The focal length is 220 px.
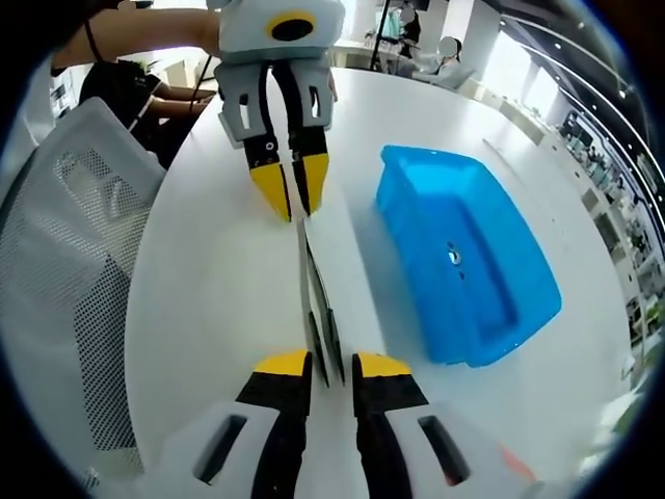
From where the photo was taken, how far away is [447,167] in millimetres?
182

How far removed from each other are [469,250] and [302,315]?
0.519ft

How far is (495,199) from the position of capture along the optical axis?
0.17m

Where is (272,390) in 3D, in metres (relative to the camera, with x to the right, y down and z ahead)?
(-0.022, 0.050, 0.067)

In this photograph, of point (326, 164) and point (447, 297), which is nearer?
point (447, 297)

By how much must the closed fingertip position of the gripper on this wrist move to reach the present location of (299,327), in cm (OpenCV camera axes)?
(-2.6, -1.5, 0.7)

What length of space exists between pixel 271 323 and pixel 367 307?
0.06 m

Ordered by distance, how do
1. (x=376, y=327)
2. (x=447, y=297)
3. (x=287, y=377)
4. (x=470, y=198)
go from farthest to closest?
1. (x=470, y=198)
2. (x=376, y=327)
3. (x=447, y=297)
4. (x=287, y=377)

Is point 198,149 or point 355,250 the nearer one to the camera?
point 355,250

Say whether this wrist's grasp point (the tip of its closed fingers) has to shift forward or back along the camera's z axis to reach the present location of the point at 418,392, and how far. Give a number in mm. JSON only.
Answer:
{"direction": "back", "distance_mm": 59}

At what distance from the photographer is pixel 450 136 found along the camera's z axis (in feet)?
1.04

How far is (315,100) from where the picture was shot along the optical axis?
138 millimetres

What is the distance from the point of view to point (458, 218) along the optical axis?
0.20 m

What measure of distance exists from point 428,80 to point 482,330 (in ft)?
7.44

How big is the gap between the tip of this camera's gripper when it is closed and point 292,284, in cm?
5.7

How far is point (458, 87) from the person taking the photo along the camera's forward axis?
4.655 ft

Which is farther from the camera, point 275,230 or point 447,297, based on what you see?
point 275,230

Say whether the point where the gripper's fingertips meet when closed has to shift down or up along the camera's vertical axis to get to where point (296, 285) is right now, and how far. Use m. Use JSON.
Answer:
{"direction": "up", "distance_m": 0.040}

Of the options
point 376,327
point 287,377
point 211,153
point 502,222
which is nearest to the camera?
point 287,377

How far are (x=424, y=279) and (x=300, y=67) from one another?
6.74 inches

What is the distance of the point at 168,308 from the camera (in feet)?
0.41

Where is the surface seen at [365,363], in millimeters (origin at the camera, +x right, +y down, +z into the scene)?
(14, 51, 93)

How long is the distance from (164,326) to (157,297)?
25 mm

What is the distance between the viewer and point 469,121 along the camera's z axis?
0.41 meters

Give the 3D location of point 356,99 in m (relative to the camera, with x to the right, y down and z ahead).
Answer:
(0.044, -0.303, 0.353)

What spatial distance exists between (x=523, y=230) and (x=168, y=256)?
0.31m

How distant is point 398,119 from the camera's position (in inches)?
12.58
